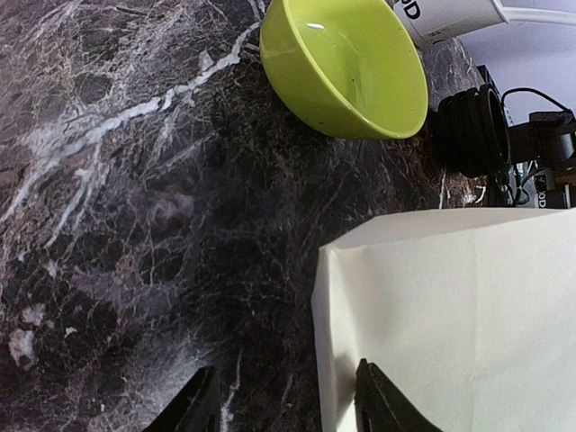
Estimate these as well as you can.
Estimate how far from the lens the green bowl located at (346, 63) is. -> 187 millimeters
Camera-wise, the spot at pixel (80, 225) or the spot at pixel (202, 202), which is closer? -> the spot at pixel (80, 225)
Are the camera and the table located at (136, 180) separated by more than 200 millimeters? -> no
